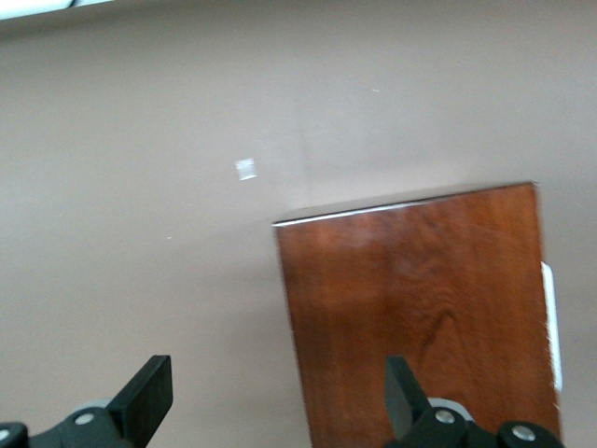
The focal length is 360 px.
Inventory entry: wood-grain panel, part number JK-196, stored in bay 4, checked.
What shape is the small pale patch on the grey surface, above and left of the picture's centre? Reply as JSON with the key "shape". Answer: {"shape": "square"}
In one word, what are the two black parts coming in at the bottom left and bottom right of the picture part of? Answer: Gripper
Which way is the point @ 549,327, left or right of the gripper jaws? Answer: Right.
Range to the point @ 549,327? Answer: 14.0 in, roughly.
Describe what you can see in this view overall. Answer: A reddish-brown object with a wood-grain face sits against a plain grey surface, with something white showing at its right edge. A small pale patch is on the grey surface to the left of it. Two black gripper fingers reach in from the bottom of the picture.
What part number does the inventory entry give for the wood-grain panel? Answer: Part number JK-196
